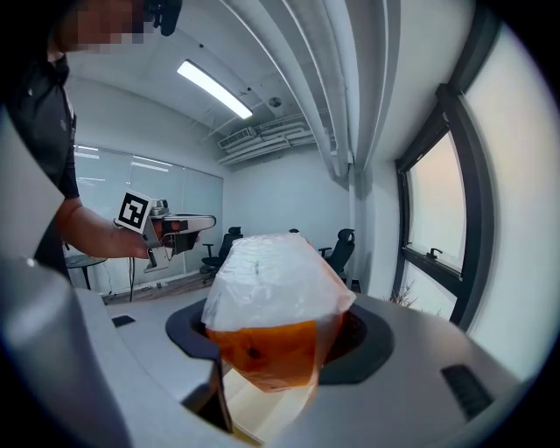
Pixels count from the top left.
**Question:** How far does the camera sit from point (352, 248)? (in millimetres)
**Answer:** 1266 millimetres

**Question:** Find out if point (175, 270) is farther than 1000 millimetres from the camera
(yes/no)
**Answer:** Yes

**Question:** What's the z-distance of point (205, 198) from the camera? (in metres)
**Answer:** 2.987 metres

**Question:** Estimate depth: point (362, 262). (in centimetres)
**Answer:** 197.3 centimetres

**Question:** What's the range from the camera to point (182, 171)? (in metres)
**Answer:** 2.421 metres

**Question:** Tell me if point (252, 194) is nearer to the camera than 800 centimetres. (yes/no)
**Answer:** Yes

